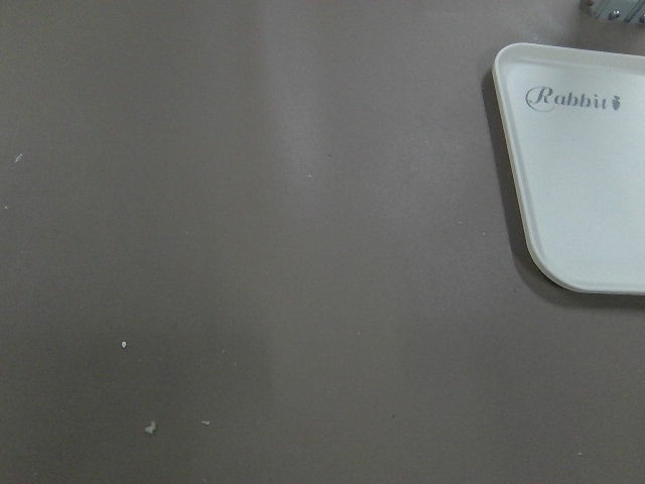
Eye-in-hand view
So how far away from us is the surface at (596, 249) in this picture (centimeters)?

around 32.8 centimeters

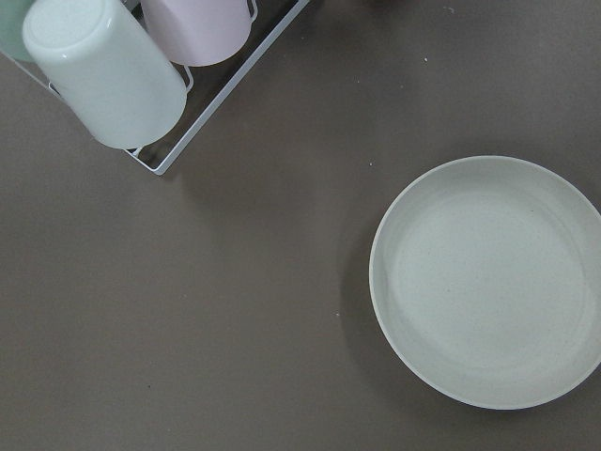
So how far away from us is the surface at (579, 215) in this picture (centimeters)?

around 35.7 centimeters

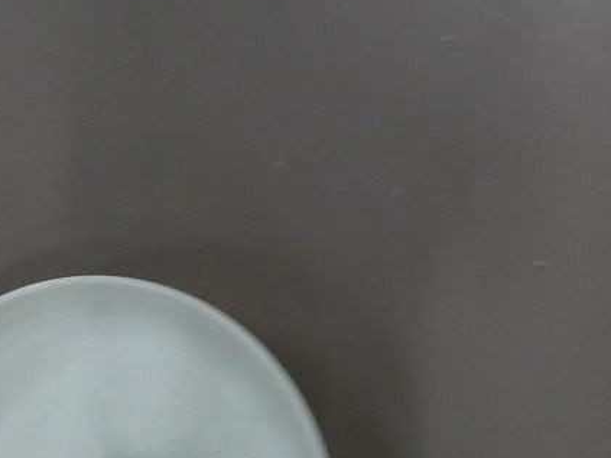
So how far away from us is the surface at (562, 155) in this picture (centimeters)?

around 26.4 centimeters

